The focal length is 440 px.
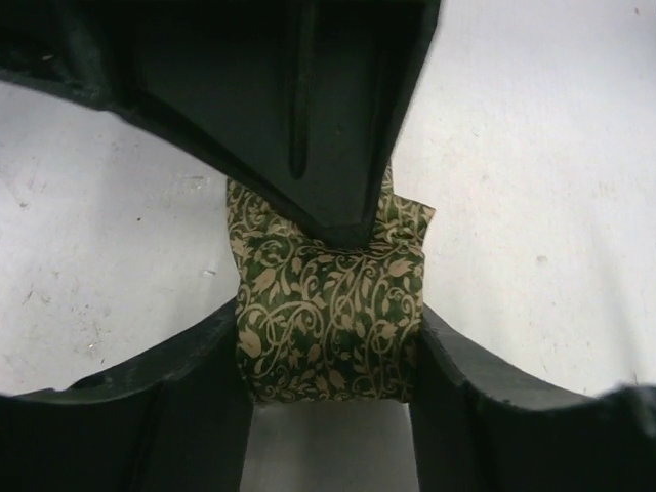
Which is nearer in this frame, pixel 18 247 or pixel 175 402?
pixel 175 402

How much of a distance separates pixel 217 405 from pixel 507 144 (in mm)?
172

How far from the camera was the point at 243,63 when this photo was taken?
8.7cm

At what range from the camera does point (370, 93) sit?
0.316 ft

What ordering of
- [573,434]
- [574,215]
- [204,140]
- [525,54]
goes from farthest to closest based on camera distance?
[525,54]
[574,215]
[204,140]
[573,434]

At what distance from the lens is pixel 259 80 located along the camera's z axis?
9.0cm

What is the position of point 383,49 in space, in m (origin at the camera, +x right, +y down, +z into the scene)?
(0.011, -0.040, 0.090)

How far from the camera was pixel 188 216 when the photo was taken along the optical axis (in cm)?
16.4

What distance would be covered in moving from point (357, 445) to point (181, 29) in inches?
4.89

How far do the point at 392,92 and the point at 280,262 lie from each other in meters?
0.050

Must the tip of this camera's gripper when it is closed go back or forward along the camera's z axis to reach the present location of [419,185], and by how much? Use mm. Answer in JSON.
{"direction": "forward", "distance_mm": 36}

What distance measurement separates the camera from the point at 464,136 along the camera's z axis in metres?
0.199

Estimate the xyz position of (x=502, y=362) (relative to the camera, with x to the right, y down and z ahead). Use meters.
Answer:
(0.035, 0.023, 0.086)

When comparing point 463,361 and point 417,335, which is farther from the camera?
point 417,335

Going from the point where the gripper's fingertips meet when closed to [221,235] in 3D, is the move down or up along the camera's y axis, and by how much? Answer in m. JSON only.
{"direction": "up", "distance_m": 0.023}

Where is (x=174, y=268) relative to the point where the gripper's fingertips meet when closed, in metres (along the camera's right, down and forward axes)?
(-0.054, -0.011, 0.006)

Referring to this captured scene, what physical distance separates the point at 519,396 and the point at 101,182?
0.156m

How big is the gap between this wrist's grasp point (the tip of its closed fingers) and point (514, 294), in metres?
0.075

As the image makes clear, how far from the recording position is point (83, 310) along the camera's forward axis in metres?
0.146

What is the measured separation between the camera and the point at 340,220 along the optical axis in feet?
0.376

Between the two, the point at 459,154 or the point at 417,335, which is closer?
the point at 417,335

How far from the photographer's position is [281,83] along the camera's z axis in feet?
0.298

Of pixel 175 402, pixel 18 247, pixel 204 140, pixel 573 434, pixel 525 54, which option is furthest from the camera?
pixel 525 54

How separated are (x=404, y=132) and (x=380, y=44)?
0.109m

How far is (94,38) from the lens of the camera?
0.074 m

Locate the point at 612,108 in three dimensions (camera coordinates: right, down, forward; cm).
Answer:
(14.7, -7.1, 22.2)

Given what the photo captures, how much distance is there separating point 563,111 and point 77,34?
0.215 metres
